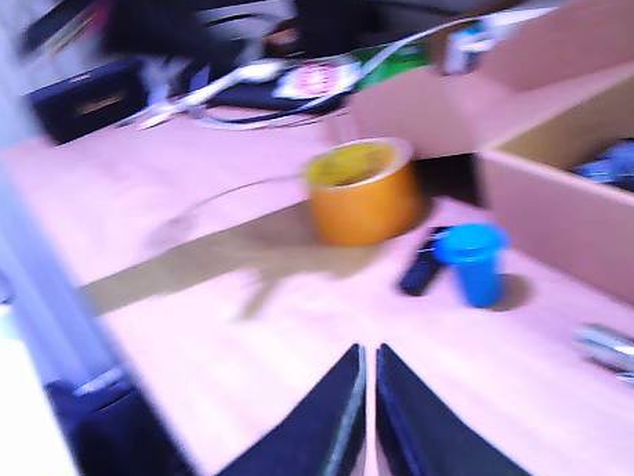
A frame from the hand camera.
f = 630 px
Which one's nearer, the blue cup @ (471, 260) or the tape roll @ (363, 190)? The blue cup
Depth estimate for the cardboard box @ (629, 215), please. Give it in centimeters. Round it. 30 centimeters
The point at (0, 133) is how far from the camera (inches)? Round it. 45 inches
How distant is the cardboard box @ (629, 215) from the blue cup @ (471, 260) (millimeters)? 84 millimeters
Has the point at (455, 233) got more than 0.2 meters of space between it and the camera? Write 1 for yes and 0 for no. 1
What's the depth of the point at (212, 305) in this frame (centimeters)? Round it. 45 centimeters
